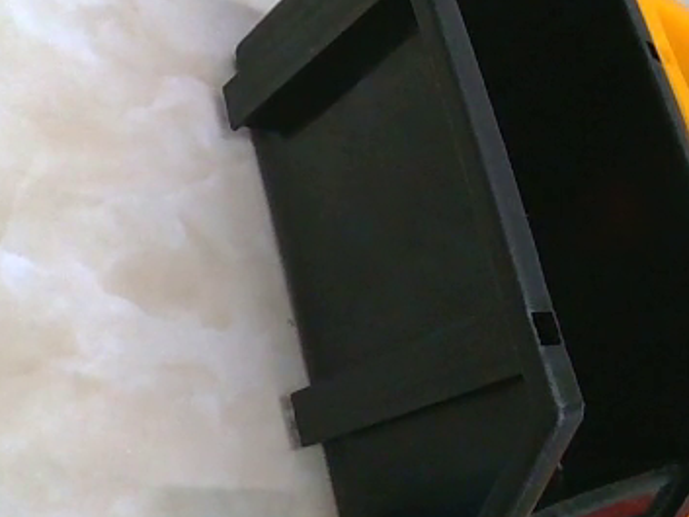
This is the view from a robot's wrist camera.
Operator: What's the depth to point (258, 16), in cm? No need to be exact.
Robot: Around 25 centimeters
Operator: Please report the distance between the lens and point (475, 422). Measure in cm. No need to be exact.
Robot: Around 15 centimeters
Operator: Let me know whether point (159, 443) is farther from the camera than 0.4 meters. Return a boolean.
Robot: False
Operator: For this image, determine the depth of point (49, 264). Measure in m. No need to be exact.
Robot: Around 0.17 meters
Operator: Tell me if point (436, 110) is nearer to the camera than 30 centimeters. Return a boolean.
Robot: True
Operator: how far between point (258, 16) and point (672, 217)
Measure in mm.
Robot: Around 145 millimeters
